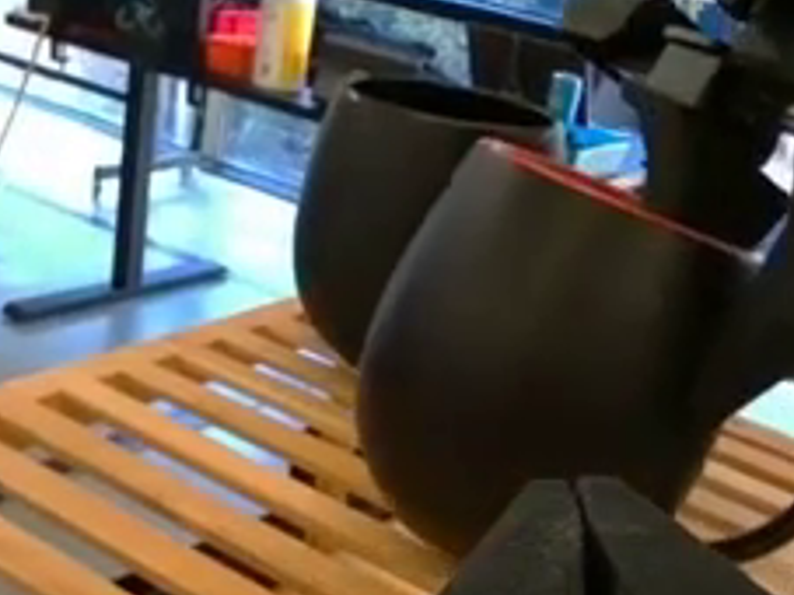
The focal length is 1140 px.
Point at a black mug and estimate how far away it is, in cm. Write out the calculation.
Location: (557, 306)
Opposite edges: (383, 298), (704, 454)
Span in pixels = √((704 − 383)² + (454 − 298)²) = 357 px
Physical span ≈ 9.6 cm
Depth = focal length × physical span / span in pixels = 1140 × 9.6 / 357 = 30.7 cm
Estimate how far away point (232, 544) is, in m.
0.326
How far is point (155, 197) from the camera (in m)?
3.928
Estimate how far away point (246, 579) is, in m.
0.323
